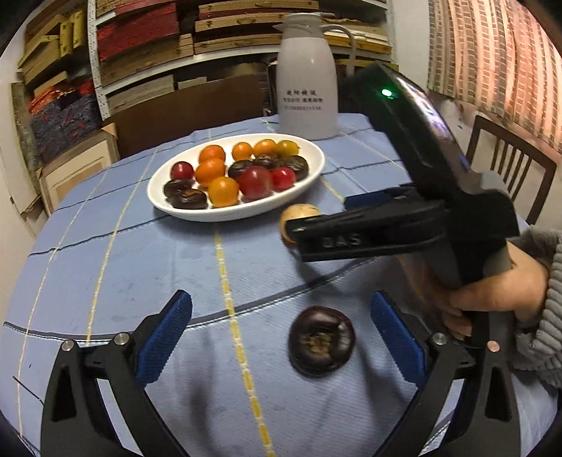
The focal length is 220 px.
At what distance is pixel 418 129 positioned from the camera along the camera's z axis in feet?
0.27

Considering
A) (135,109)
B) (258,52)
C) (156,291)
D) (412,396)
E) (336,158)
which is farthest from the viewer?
(258,52)

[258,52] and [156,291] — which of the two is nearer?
[156,291]

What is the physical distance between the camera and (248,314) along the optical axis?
16.2cm

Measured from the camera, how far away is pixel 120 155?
91.6 centimetres

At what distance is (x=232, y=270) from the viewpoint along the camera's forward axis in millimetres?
197

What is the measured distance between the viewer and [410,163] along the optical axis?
92mm

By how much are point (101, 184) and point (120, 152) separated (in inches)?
28.51

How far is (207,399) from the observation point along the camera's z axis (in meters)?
0.11

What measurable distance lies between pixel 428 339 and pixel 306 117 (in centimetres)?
45.2

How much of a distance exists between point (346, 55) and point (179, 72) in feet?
3.47

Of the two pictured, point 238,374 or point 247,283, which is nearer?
point 238,374

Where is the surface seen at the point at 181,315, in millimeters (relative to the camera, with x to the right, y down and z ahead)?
(-50, 44, 98)

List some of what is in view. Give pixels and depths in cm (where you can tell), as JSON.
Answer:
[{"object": "wooden chair", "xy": [507, 163]}, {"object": "white thermos jug", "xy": [307, 75], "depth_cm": 36.6}, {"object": "white oval plate", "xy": [316, 171]}, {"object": "blue checked cloth", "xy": [140, 268], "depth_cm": 20.3}, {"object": "tan round fruit", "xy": [296, 214]}, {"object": "dark brown fruit", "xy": [322, 340], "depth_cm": 11.9}]

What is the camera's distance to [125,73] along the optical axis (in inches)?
28.00

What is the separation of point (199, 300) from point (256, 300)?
50 mm

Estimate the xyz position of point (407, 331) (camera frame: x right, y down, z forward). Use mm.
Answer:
(52, 42, 73)

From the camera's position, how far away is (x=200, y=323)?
6.16 inches
